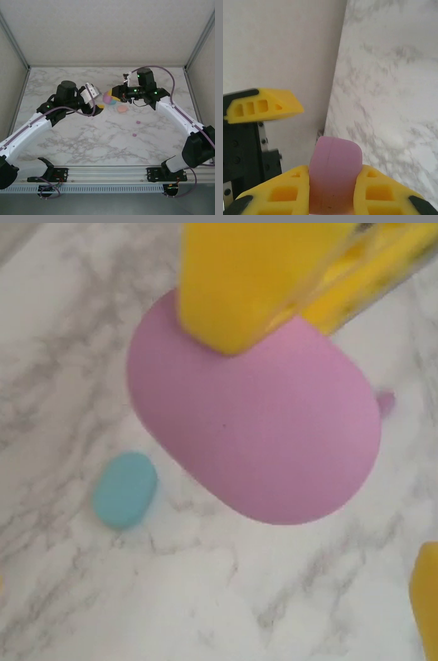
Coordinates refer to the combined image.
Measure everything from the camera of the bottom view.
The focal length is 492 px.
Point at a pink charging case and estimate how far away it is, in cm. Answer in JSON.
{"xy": [268, 433], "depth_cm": 9.7}
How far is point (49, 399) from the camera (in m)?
0.455
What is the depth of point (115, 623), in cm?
33.8
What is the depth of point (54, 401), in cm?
45.3
